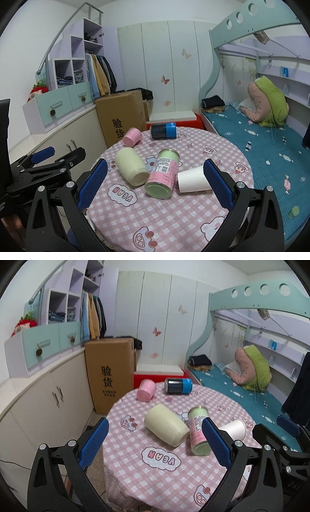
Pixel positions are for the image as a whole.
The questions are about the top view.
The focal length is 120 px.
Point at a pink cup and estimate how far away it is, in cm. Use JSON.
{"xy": [132, 136], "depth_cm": 49.4}
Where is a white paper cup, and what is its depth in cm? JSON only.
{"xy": [191, 179], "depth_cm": 25.0}
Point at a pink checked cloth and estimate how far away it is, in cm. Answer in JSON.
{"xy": [164, 217], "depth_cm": 21.4}
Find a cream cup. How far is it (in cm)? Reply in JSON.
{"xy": [131, 168], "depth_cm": 29.6}
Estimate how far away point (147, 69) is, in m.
1.626
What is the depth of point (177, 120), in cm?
157.4
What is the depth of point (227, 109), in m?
1.552
